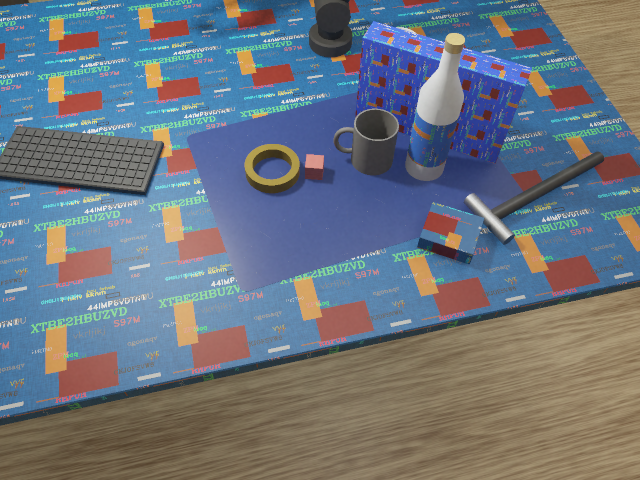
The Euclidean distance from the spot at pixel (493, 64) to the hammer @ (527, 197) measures 9.9 inches.
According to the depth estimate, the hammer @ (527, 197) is 44.6 inches from the camera.
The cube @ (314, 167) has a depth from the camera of 45.3 inches.
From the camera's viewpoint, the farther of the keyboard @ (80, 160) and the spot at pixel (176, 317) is the keyboard @ (80, 160).
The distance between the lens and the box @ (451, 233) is 42.2 inches.
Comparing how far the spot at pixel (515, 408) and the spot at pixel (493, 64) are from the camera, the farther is the spot at pixel (515, 408).
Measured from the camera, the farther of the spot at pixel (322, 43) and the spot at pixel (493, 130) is the spot at pixel (322, 43).
